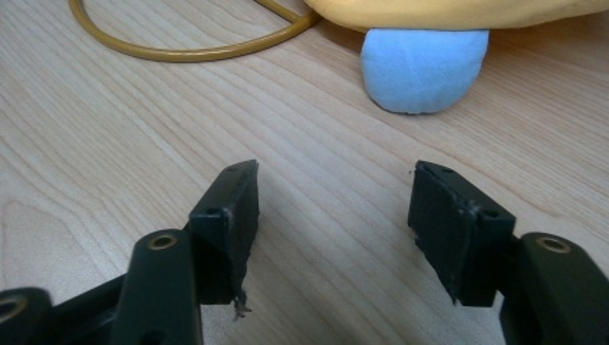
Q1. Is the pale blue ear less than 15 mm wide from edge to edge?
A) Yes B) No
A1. B

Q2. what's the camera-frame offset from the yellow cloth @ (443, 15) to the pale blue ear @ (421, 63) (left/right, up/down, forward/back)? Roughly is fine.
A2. Left by 6 mm, down by 16 mm, forward by 5 mm.

